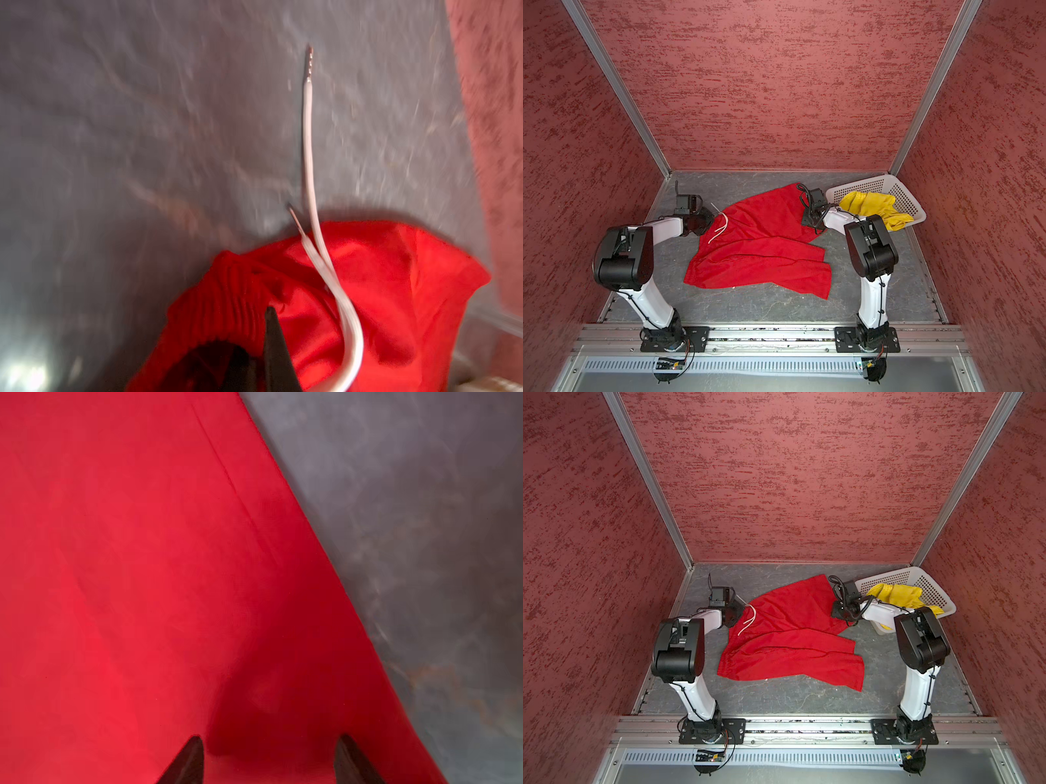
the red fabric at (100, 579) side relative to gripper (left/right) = Left.
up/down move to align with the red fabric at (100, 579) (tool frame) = Up by 48 mm.
